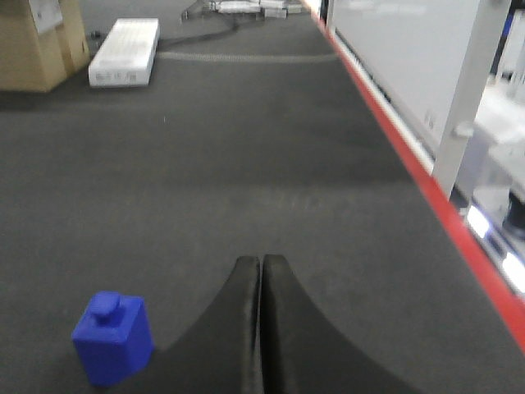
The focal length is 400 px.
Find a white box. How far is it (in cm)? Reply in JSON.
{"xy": [123, 61], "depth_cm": 101.8}
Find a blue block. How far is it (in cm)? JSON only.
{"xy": [111, 336], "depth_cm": 32.2}
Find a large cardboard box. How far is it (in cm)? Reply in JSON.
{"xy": [37, 61], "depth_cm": 90.5}
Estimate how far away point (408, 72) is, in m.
0.82
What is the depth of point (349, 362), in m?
0.07
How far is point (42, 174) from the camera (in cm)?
65.2
